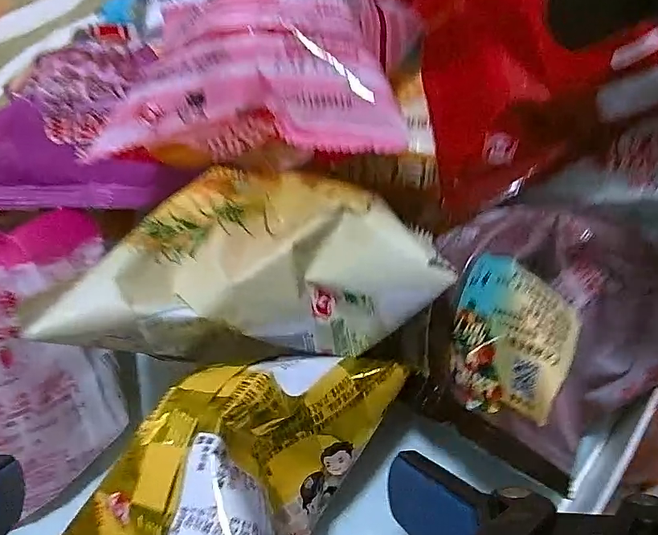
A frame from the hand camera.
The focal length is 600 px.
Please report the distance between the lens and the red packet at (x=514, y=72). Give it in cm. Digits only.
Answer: 19.5
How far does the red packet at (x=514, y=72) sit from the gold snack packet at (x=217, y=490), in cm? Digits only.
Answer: 16.4
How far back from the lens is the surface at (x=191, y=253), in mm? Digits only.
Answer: 169
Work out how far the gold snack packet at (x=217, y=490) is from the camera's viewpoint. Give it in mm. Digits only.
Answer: 128
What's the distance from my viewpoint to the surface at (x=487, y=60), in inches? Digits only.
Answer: 7.9
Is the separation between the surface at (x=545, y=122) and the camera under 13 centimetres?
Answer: no
